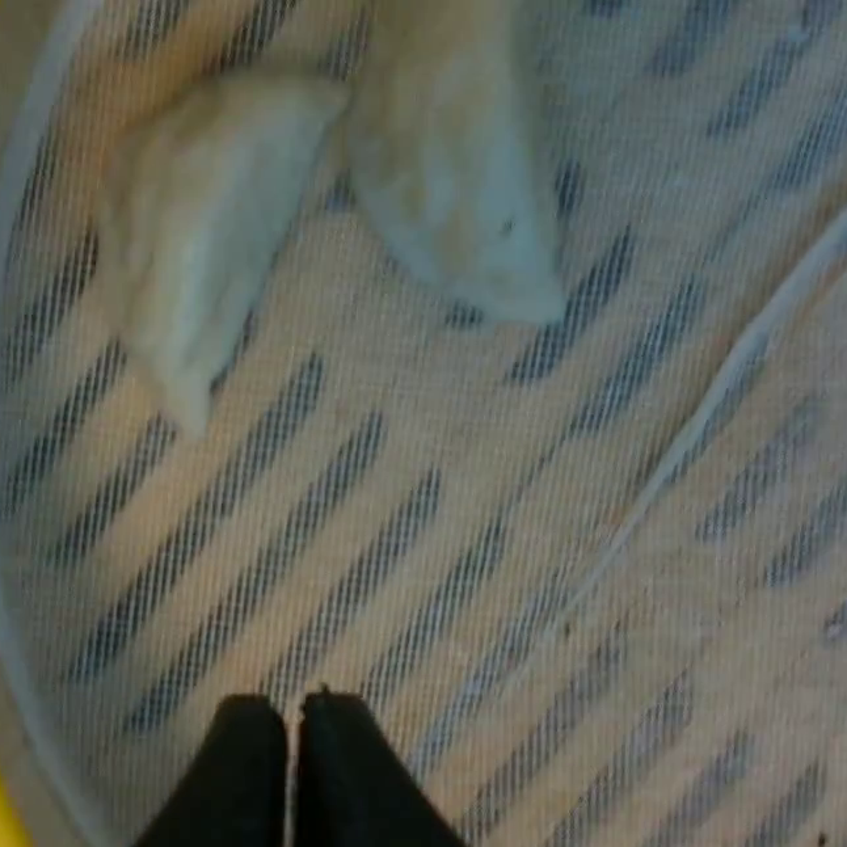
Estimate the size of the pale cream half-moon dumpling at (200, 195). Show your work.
True size ≈ 5.0 cm
Edges: (130, 359), (253, 72)
Size in the image = √((253 - 130)² + (359 - 72)²) = 312 px
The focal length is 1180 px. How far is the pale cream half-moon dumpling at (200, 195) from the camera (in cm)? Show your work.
Depth = focal length × true size / size in the image = 1180 × 5.0 / 312 = 18.9 cm
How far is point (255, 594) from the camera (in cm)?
20.4
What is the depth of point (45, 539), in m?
0.20
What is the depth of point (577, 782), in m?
0.21
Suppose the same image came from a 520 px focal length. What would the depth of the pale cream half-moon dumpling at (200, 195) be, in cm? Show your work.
Depth = focal length × true size / size in the image = 520 × 5.0 / 312 = 8.3 cm
